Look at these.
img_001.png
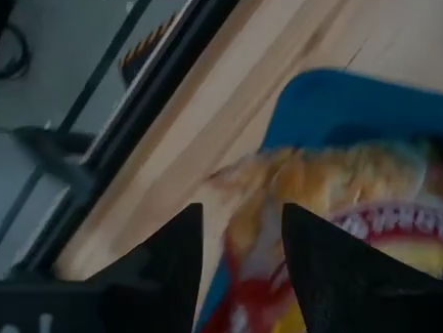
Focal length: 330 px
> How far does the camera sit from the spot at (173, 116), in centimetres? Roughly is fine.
25cm, roughly.
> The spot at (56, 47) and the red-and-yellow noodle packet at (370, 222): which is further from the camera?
Farther: the spot at (56, 47)
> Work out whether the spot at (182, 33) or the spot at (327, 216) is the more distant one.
The spot at (182, 33) is more distant.
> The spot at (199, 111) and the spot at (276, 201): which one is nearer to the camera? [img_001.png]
The spot at (276, 201) is closest.
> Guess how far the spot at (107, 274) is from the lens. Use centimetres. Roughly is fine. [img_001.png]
Around 6cm.
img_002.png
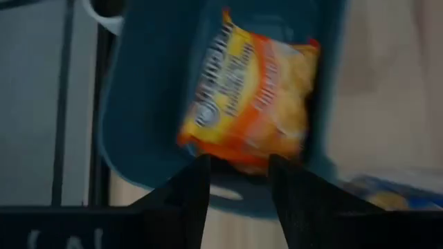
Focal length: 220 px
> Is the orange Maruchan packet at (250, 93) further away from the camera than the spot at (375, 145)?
No
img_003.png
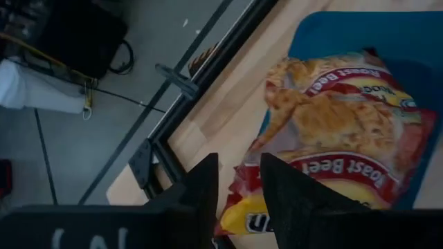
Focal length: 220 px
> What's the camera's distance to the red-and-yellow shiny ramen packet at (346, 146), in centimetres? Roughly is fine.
Roughly 16cm from the viewpoint.
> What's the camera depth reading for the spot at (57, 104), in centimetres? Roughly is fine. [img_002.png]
I'd say 33cm.
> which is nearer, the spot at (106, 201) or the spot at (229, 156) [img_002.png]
It looks like the spot at (229, 156) is nearer.
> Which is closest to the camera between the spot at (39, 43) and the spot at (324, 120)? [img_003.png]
The spot at (324, 120) is closest.
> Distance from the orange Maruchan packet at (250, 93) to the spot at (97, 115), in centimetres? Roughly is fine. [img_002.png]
I get 23cm.
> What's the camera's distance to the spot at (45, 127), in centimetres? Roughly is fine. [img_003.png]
About 259cm from the camera.
